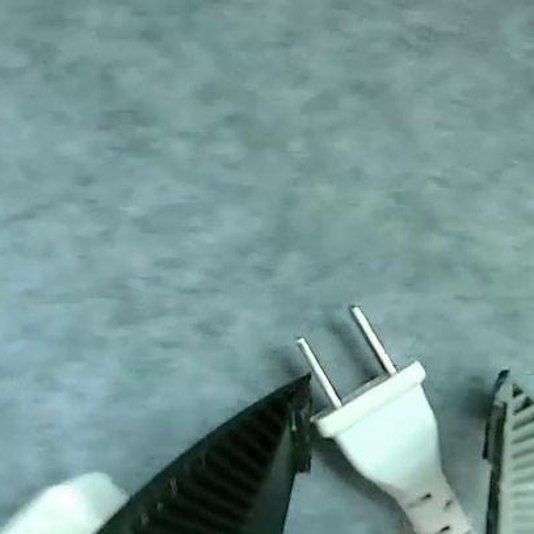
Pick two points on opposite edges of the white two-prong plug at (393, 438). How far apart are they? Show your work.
True span ≈ 2.0 cm
Edges: (343, 455), (437, 425)
Span in pixels = √((437 - 343)² + (455 - 425)²) = 99 px
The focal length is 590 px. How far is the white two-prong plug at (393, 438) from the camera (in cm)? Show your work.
Distance = focal length × true span / span in pixels = 590 × 2.0 / 99 = 11.9 cm
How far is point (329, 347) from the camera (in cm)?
12.9
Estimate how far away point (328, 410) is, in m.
0.123
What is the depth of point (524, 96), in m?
0.140
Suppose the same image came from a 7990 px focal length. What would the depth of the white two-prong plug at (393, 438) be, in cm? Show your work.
Distance = focal length × true span / span in pixels = 7990 × 2.0 / 99 = 161.4 cm
